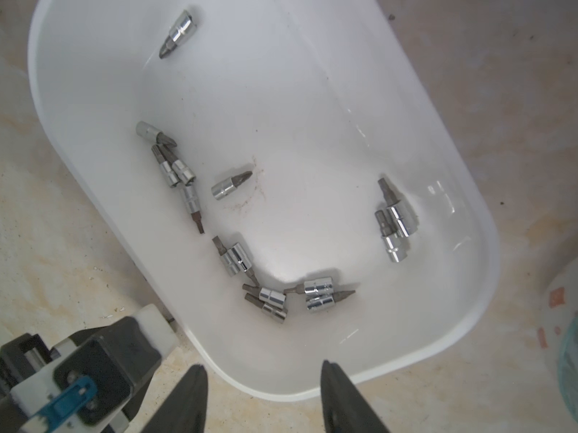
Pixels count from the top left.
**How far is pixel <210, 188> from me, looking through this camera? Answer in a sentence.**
Relative to the camera, pixel <210, 188> sits at a depth of 19.3 centimeters.

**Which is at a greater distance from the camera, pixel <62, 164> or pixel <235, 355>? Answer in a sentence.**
Of pixel <62, 164> and pixel <235, 355>, the more remote from the camera is pixel <62, 164>.

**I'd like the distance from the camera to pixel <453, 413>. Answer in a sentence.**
From where the picture was taken, pixel <453, 413> is about 20.1 centimeters away.

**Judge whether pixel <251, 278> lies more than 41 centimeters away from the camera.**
no

